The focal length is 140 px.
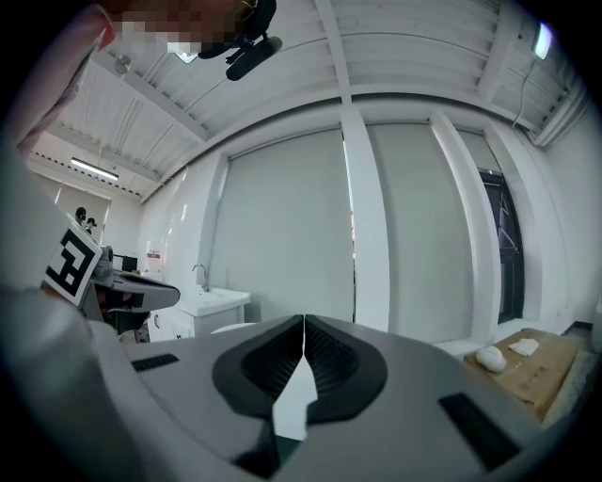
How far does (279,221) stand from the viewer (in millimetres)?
1315

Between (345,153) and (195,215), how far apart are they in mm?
1920

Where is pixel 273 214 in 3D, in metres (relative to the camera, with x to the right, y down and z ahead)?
(-0.270, -0.296, 1.355)

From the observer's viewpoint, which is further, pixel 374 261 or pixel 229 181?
pixel 229 181

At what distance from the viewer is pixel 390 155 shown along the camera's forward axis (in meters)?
1.06

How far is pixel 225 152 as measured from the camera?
1.72m

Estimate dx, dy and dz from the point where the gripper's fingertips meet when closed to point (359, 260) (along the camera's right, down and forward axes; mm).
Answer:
(390, 49, 777)

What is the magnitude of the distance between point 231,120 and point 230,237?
1632 millimetres

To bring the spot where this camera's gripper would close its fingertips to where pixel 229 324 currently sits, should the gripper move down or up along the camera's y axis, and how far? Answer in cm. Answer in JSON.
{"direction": "down", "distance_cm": 54.6}

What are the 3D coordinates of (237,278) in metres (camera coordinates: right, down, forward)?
(-0.646, 0.342, 1.359)

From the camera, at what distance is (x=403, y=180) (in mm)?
990

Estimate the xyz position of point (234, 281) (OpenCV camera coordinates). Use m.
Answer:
(-0.682, 0.385, 1.363)

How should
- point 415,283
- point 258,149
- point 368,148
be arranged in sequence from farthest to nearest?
point 258,149 → point 368,148 → point 415,283

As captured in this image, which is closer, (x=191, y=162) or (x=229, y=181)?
(x=229, y=181)

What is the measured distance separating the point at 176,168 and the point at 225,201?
177.2 cm

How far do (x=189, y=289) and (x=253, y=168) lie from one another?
162.0 centimetres

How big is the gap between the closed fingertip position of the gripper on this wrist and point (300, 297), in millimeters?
1089

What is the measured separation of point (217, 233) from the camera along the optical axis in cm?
158.2

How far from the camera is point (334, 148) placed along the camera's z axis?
1.28 metres

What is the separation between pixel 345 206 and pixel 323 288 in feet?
2.28

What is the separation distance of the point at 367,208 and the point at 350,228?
0.734 ft

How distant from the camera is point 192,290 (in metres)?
1.28

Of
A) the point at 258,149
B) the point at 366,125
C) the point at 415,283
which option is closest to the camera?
the point at 415,283

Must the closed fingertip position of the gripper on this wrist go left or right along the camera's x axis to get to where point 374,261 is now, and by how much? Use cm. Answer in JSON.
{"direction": "right", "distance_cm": 47.9}

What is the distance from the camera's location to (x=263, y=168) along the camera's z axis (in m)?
1.53

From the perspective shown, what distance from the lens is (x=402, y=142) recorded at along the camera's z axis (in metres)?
1.04

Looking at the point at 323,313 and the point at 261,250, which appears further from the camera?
the point at 261,250
